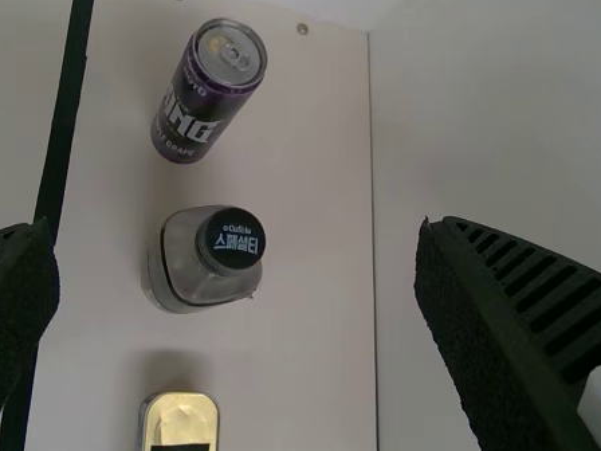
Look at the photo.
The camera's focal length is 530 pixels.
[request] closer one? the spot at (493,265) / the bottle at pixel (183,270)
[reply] the spot at (493,265)
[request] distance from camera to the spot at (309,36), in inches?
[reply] 22.8 in
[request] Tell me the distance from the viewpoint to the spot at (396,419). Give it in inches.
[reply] 19.2 in
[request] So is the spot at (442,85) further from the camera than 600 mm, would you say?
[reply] nope
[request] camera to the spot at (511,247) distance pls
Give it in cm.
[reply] 9.9 cm
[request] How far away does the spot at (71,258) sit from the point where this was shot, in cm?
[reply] 42.3 cm
